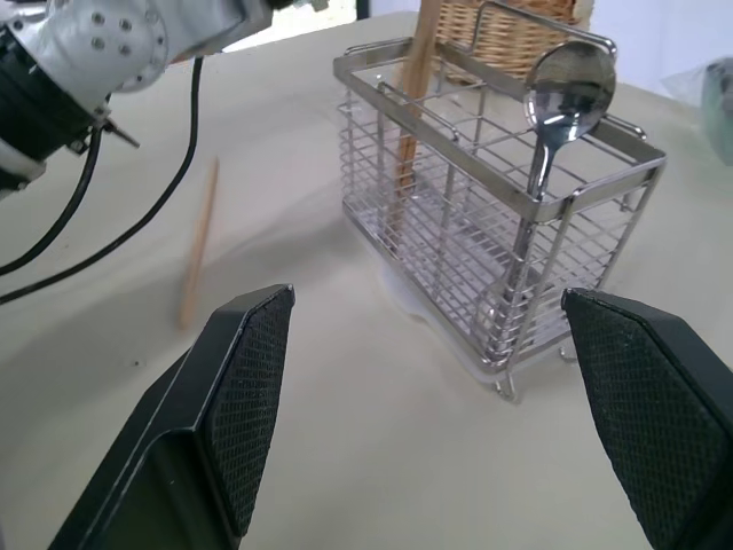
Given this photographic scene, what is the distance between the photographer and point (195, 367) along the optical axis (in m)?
0.07

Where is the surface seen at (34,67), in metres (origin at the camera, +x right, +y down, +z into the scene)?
(-0.164, -0.105, 0.224)

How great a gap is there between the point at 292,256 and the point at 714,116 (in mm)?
451

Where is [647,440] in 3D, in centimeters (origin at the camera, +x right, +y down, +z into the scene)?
(4.5, 2.6, 7.0)

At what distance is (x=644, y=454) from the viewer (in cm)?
7.1

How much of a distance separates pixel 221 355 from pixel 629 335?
0.07 meters

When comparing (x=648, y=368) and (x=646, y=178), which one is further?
(x=646, y=178)

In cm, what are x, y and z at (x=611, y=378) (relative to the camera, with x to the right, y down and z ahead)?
(4.6, 1.9, 8.1)

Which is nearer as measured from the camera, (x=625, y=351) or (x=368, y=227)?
(x=625, y=351)

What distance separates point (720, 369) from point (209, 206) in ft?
1.37

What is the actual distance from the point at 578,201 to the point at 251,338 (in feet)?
0.59

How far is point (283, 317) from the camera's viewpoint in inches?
3.72

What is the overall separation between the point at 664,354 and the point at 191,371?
0.233ft

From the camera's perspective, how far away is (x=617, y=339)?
0.262ft

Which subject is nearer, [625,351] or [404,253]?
[625,351]

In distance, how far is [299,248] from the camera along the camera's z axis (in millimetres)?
387

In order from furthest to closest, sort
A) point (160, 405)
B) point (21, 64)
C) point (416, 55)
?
point (416, 55) > point (21, 64) > point (160, 405)

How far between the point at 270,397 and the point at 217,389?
2.2 centimetres

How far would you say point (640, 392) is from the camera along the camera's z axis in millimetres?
72

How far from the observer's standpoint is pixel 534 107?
0.23 m

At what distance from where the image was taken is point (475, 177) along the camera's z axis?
220 mm

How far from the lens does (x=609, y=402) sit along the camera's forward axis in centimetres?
8.1

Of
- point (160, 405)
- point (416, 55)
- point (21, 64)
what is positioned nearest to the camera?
point (160, 405)
